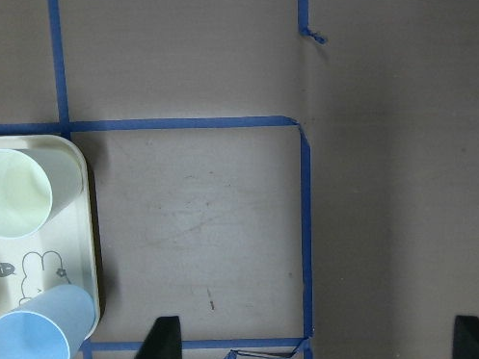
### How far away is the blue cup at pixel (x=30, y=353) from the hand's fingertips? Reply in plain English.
The distance from the fingertips to the blue cup at pixel (x=30, y=353) is 39.8 centimetres.

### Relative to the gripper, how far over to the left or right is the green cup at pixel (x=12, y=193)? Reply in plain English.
Lining my fingers up with the green cup at pixel (x=12, y=193) takes a sideways move of 29.1 centimetres to the left.

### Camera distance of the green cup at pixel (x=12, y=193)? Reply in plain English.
The depth of the green cup at pixel (x=12, y=193) is 44.8 centimetres.

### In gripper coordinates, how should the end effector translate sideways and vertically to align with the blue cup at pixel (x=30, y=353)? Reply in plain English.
Aligning the claw with the blue cup at pixel (x=30, y=353) in the tool frame takes 26.3 centimetres to the left and 15.7 centimetres down.

